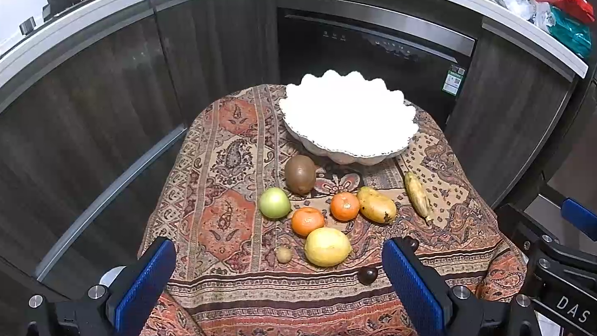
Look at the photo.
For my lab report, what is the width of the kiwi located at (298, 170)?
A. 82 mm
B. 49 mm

B.

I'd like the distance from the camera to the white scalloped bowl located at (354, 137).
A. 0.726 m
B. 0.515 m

B.

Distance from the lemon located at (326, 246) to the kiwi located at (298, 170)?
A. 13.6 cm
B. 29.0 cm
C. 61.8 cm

A.

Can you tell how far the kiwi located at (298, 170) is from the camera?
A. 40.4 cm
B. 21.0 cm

A.

